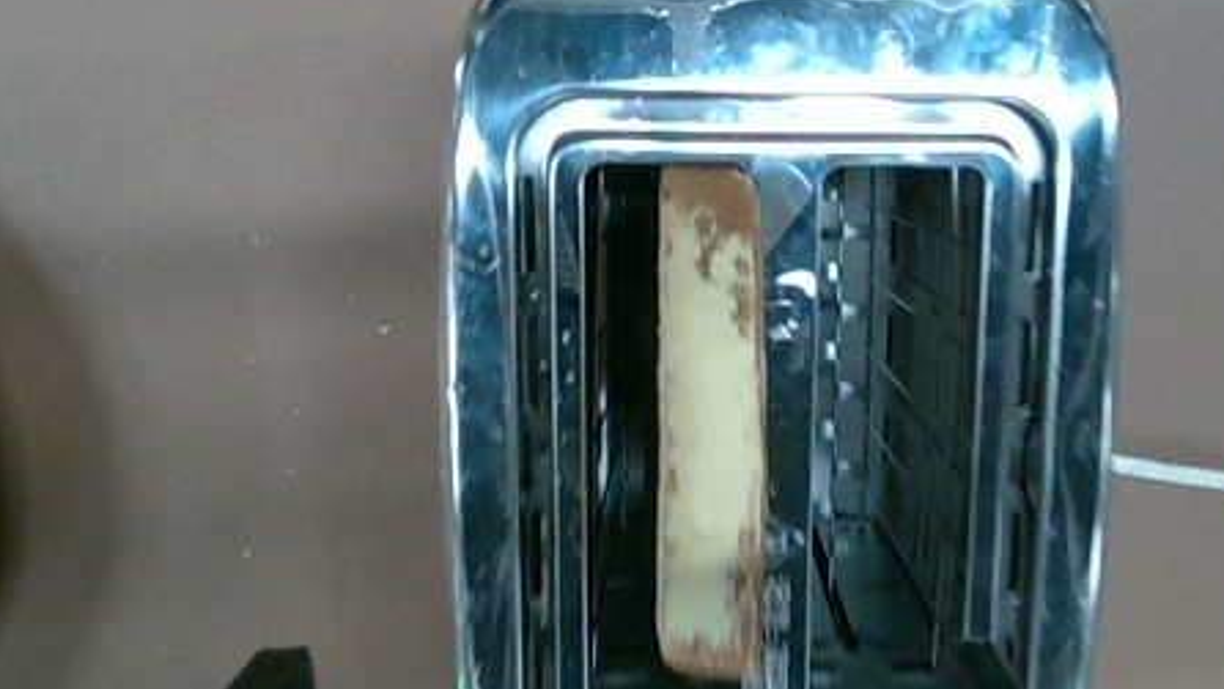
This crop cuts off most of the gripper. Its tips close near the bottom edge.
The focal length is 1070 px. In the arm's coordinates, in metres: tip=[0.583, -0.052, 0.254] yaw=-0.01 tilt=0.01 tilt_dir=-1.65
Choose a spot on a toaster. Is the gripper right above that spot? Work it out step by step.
Toaster: pixel (525, 163)
Going straight down, the gripper lands at: (648, 510)
Gap right in the image ≈ -0.026 m
Gap up in the image ≈ 0.075 m
Image right, in the arm's axes = (cos(yaw), sin(yaw)) = (cos(-0.01), sin(-0.01)) = (1.000, -0.010)
Image up, in the arm's axes = (-sin(yaw), cos(yaw)) = (0.010, 1.000)
Move = gap right × image right + gap up × image up = -0.026 × (1.000, -0.010) + 0.075 × (0.010, 1.000) = (-0.025, 0.075) m
Goal = tip + move = (0.583, -0.052) + (-0.025, 0.075) = (0.558, 0.023) m
Distance to move = √((-0.025)² + 0.075²) = 0.079 m
Lined up (within 0.02 m)? 0.079 ≥ 0.02, so no
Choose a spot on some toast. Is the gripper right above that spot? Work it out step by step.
Toast: pixel (712, 426)
Going straight down, the gripper lands at: (648, 510)
Gap right in the image ≈ 0.014 m
Gap up in the image ≈ 0.024 m
Image right, in the arm's axes = (cos(yaw), sin(yaw)) = (cos(-0.01), sin(-0.01)) = (1.000, -0.010)
Image up, in the arm's axes = (-sin(yaw), cos(yaw)) = (0.010, 1.000)
Move = gap right × image right + gap up × image up = 0.014 × (1.000, -0.010) + 0.024 × (0.010, 1.000) = (0.014, 0.024) m
Goal = tip + move = (0.583, -0.052) + (0.014, 0.024) = (0.597, -0.028) m
Distance to move = √(0.014² + 0.024²) = 0.028 m
Lined up (within 0.02 m)? 0.028 ≥ 0.02, so no
